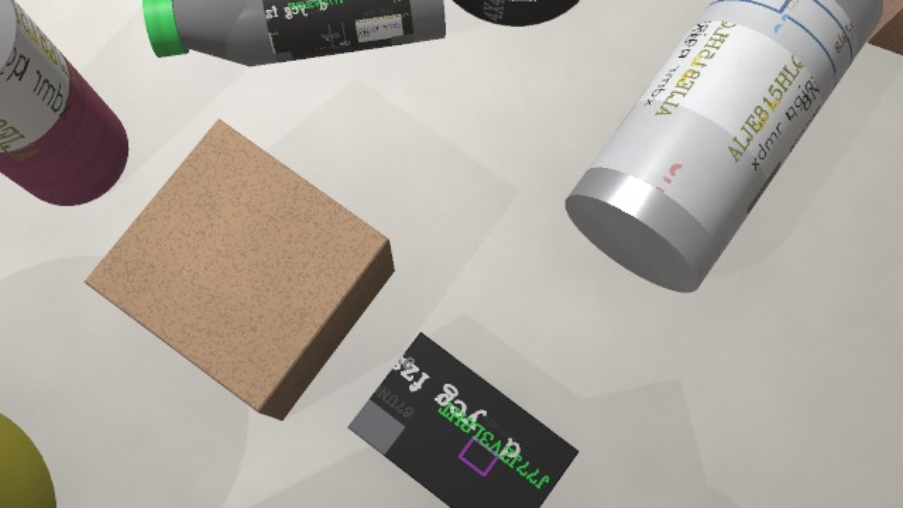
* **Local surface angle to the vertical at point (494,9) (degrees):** 0°
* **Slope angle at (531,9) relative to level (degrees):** 90°
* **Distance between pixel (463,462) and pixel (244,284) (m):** 0.118m
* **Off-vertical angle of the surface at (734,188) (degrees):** 53°
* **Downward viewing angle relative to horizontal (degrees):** 77°
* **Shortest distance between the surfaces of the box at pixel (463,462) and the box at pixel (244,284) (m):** 0.027m
